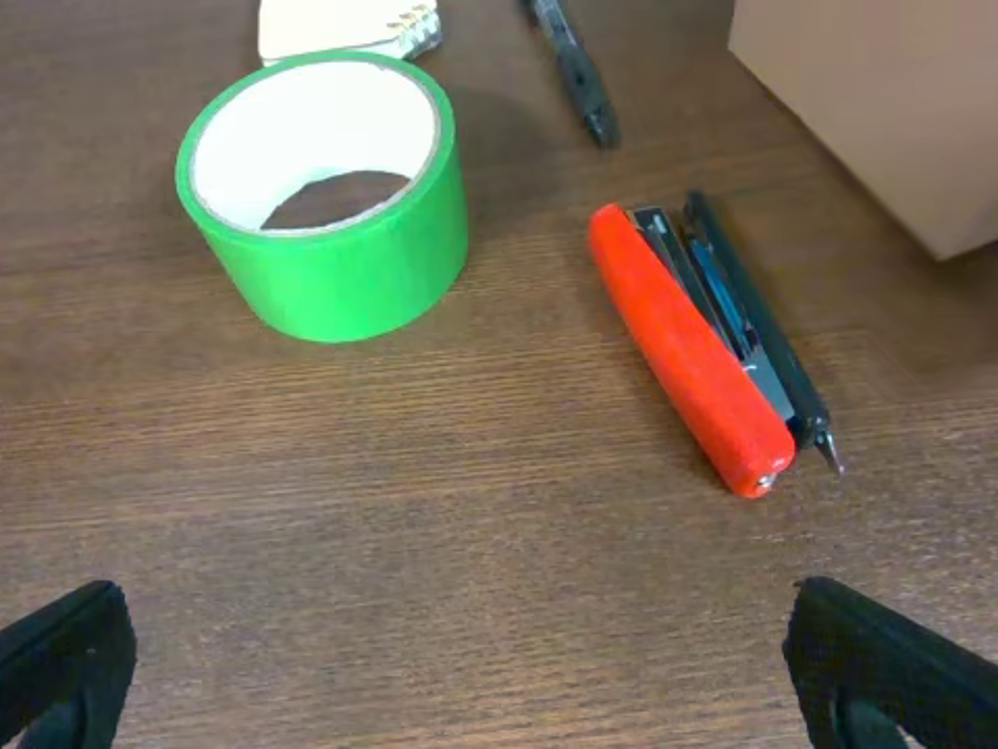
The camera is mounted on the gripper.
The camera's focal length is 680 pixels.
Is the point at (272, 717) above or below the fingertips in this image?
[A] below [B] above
A

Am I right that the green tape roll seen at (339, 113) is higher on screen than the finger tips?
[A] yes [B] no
A

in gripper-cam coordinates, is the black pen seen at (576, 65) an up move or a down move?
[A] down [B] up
B

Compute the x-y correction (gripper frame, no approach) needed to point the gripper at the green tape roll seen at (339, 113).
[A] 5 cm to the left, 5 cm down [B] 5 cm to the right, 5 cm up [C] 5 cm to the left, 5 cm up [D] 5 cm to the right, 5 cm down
C

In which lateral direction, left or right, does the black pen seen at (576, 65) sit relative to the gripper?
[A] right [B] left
A

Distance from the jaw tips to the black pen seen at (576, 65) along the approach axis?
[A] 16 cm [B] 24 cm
B

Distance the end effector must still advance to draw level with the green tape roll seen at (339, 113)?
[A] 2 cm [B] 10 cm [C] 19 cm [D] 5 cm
C

